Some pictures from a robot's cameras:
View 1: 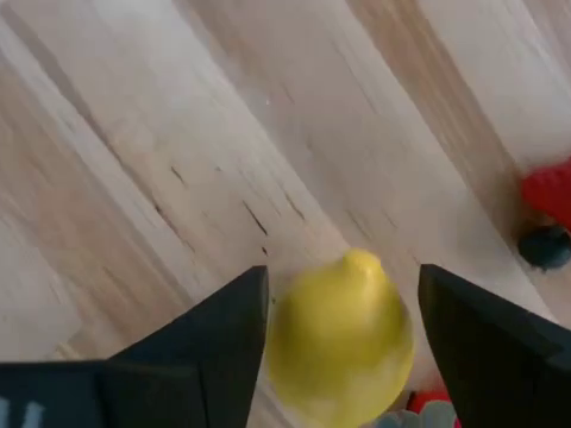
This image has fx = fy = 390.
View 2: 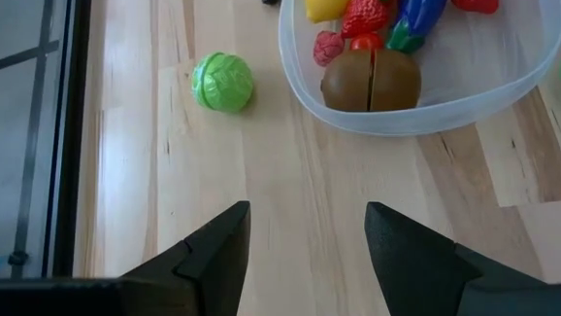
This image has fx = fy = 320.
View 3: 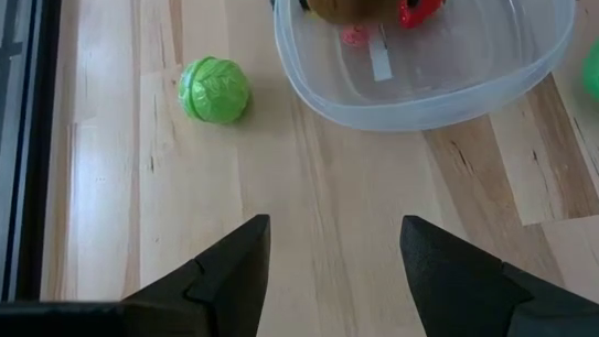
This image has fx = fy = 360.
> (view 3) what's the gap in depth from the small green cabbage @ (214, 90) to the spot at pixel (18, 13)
By about 13.2 cm.
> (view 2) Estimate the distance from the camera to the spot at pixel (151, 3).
It's about 35.2 cm away.
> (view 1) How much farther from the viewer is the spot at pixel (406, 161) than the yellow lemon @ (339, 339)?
That's about 2.8 cm.
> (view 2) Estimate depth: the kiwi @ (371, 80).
20.0 cm.
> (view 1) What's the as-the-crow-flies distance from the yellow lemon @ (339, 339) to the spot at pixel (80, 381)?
Roughly 7.2 cm in a straight line.
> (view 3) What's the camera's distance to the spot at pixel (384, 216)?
The depth is 22.6 cm.
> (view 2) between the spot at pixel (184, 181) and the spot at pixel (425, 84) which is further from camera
Probably the spot at pixel (184, 181).
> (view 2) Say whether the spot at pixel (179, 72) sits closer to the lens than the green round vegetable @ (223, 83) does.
Nope
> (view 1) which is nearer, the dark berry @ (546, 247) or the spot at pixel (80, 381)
Should be the spot at pixel (80, 381).
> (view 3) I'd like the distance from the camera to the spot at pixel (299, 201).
The spot at pixel (299, 201) sits about 24.6 cm away.
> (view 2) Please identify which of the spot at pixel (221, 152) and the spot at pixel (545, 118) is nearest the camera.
The spot at pixel (545, 118), by the look of it.
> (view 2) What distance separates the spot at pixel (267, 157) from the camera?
Around 26.2 cm.
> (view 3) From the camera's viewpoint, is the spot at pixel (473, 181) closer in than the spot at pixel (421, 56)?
Yep
